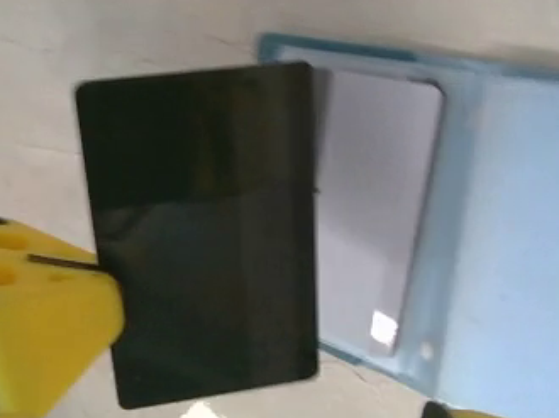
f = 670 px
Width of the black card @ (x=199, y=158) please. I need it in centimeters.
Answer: roughly 5.1 centimeters
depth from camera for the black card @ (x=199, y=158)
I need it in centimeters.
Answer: Roughly 14.9 centimeters from the viewpoint.
